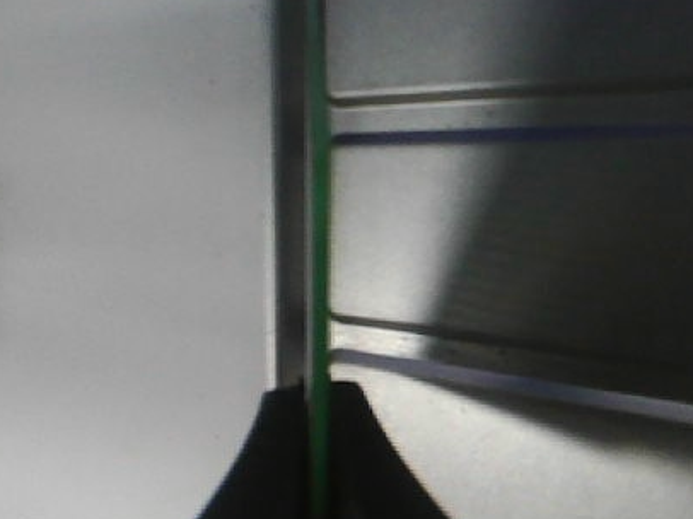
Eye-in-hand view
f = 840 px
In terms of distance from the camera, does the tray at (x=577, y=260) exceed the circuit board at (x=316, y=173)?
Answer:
no
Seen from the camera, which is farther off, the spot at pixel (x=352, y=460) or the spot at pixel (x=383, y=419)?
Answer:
the spot at pixel (x=383, y=419)
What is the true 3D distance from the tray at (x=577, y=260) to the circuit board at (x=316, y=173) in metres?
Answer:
about 0.056 m
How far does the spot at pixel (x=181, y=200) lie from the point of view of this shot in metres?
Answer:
about 0.199 m
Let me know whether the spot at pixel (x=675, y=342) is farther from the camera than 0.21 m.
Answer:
no
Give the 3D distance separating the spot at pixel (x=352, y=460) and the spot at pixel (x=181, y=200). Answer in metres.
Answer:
about 0.120 m
